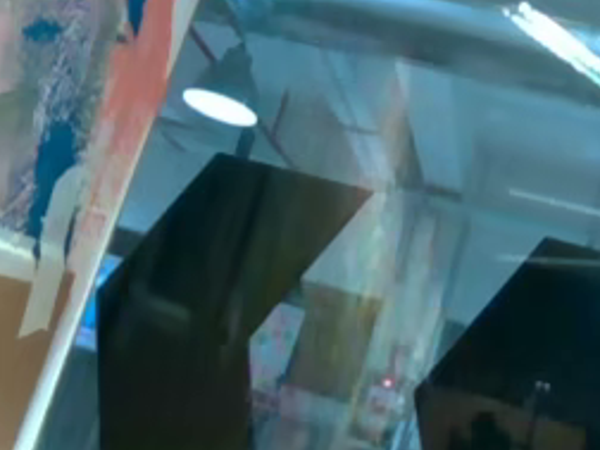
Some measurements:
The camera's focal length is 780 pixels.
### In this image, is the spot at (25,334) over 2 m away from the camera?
no

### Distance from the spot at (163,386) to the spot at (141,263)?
0.159 m

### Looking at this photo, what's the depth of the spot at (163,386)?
0.950 m

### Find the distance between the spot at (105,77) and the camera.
0.913 m

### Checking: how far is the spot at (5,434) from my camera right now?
0.892 m

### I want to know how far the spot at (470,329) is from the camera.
0.880 m

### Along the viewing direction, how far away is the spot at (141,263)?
0.997 m

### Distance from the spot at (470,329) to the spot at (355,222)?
0.189 m

